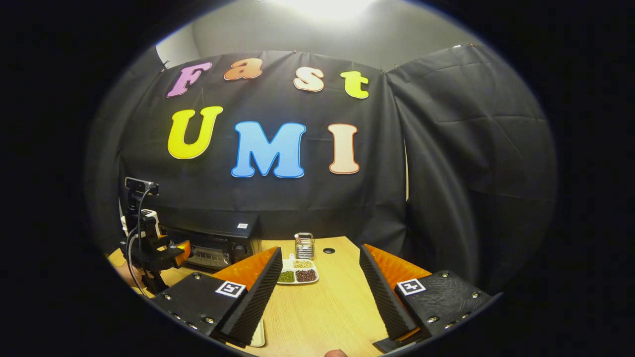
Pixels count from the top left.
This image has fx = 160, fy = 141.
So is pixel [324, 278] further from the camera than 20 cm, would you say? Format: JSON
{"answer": true}

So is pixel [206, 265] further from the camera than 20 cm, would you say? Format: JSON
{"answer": true}

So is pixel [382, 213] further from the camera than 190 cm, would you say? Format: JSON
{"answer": false}

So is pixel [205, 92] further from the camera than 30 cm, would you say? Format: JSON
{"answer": true}

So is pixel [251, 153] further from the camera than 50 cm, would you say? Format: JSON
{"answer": true}

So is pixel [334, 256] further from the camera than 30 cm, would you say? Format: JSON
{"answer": true}

